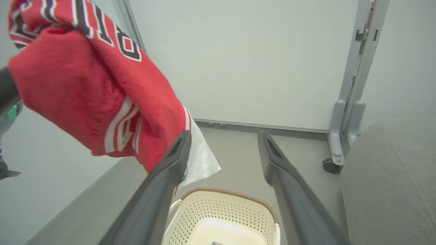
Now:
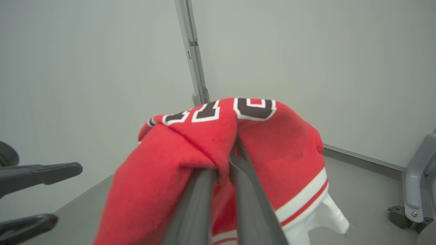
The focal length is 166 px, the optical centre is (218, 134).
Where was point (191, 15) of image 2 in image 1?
[133, 31]
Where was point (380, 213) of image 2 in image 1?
[317, 167]
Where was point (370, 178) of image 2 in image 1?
[306, 143]
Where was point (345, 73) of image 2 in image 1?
[269, 66]
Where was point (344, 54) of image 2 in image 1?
[265, 52]
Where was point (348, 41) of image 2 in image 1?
[266, 42]
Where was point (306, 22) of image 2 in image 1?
[232, 31]
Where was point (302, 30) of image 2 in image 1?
[231, 36]
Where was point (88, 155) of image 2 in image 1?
[49, 180]
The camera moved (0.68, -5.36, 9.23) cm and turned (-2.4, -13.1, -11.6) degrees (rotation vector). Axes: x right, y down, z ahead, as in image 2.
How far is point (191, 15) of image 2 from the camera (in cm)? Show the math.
In image 1: (133, 31)
Lens distortion: small
Without the rotation = (133, 31) rotated by (2.4, 13.1, 11.6) degrees = (196, 18)
Disparity in x = 196 - 191 = 5 px, too small to triangulate
Depth ~ 81.0 cm
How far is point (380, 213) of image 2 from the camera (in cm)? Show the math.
In image 1: (317, 167)
Lens distortion: too large to triangulate
Depth ~ 53.7 cm
